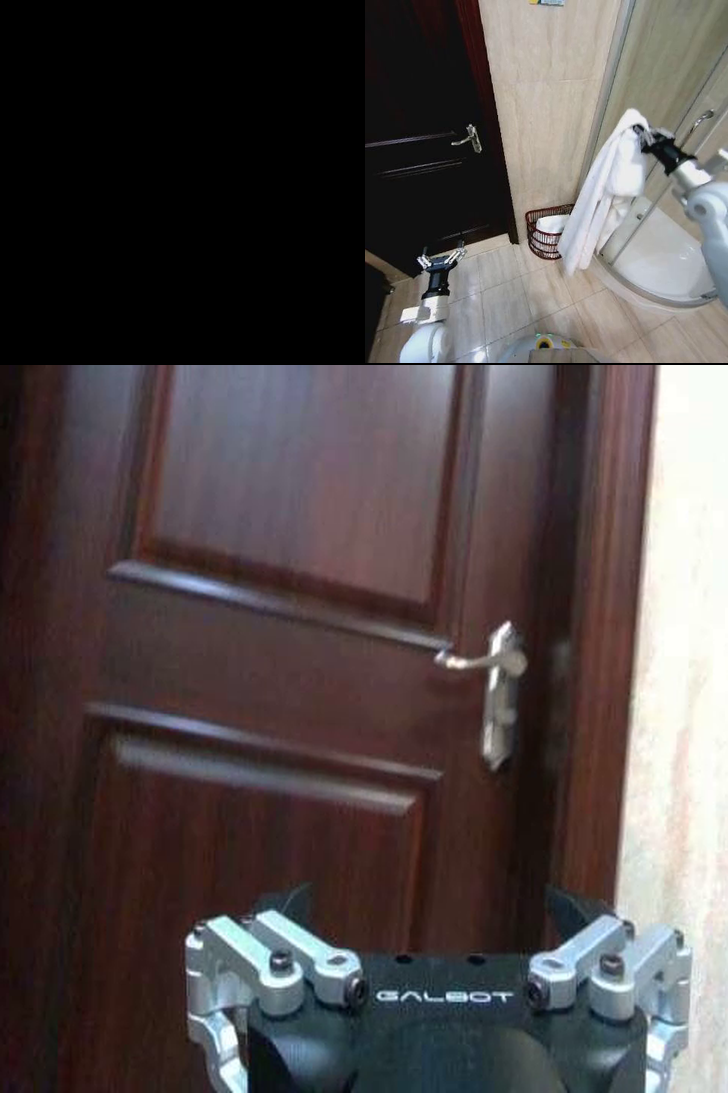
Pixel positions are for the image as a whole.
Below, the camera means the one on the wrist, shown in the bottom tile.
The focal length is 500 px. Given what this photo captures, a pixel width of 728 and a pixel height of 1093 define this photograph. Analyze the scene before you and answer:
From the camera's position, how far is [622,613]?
55.6cm

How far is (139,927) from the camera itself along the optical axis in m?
0.616

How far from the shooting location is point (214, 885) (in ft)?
2.049

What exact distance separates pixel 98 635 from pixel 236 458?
241mm

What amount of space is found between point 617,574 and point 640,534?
50mm

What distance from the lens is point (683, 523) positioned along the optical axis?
0.587 metres

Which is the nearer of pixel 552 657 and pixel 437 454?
pixel 552 657

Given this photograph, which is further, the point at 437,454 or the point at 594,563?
the point at 437,454

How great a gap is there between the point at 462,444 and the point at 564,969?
2.161 ft

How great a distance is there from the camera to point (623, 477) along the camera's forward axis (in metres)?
0.570

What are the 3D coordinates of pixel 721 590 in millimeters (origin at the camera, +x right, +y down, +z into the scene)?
(458, -134, 586)

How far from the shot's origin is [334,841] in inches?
25.06

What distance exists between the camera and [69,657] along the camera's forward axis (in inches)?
24.57

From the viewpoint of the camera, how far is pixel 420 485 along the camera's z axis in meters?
0.670

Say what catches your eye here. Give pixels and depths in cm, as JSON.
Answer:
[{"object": "dark door", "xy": [293, 667], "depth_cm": 64.4}]

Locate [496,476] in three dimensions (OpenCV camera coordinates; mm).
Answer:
(189, -267, 677)

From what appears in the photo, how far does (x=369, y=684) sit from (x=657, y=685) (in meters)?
0.362

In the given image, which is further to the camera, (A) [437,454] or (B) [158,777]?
(A) [437,454]
